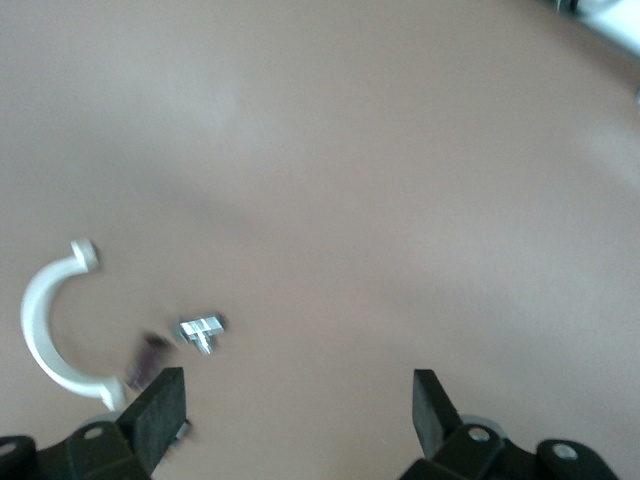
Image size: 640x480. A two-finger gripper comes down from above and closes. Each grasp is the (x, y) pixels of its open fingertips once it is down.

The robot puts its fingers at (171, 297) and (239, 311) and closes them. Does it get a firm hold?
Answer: No

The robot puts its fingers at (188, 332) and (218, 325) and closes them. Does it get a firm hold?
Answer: No

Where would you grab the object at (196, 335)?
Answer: [[172, 337], [233, 321]]

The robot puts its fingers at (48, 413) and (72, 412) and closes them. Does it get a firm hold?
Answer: No

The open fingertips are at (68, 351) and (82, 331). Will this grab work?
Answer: No

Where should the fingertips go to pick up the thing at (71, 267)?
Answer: [[33, 361], [65, 340]]

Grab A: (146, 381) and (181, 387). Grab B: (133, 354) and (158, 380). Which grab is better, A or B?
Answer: B

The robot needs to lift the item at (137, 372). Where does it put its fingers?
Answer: [[133, 355], [170, 370]]

